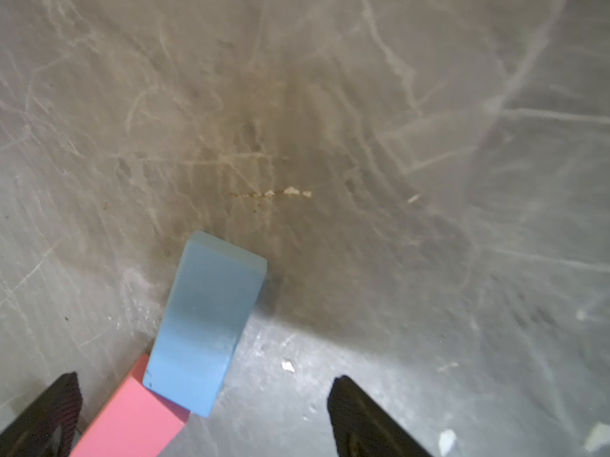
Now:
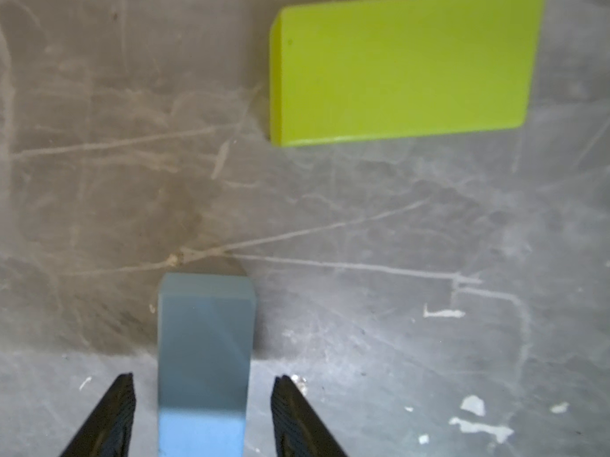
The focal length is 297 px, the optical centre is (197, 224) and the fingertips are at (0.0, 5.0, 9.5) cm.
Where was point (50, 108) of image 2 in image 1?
[581, 69]
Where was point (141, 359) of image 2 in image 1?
[535, 365]
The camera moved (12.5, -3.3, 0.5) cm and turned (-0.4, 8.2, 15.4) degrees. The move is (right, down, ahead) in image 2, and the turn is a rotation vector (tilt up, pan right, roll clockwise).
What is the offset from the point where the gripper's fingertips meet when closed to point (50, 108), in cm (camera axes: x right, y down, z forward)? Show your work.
Same point in image 1: (581, 69)
Lens distortion: small
With the camera's turn undone = (581, 69) rotated by (0.4, -8.2, -15.4) degrees = (442, 10)
Shift in x = 442 − 50 = 392 px
Pixels from centre = 442 − 197 = 245 px
Depth = (focal length × move right − pixels from centre × move ahead) / shift = (297 × 12.5 − 245 × 0.5) / 392 = (3712.5 − 122.5) / 392 = 3590 / 392 = 9.2 cm
Right of the camera ≈ -4.6 cm
Down from the camera ≈ -3.4 cm
Offset = (right, down, depth) − fingertips = (-4.6, -3.4, 9.2) − (0.0, 5.0, 9.5) = (-4.6, -8.4, -0.3) cm
Between the fingers? no
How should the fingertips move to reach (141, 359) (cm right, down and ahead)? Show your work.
Same point in image 1: (535, 365)
Lens distortion: small
With the camera's turn undone = (535, 365) rotated by (0.4, -8.2, -15.4) degrees = (470, 267)
Shift in x = 470 − 141 = 329 px
Pixels from centre = 470 − 197 = 273 px
Depth = (focal length × move right − pixels from centre × move ahead) / shift = (297 × 12.5 − 273 × 0.5) / 329 = (3712.5 − 136.5) / 329 = 3576 / 329 = 10.9 cm
Right of the camera ≈ -2.1 cm
Down from the camera ≈ 4.6 cm
Offset = (right, down, depth) − fingertips = (-2.1, 4.6, 10.9) − (0.0, 5.0, 9.5) = (-2.1, -0.4, 1.4) cm
Between the fingers? maybe
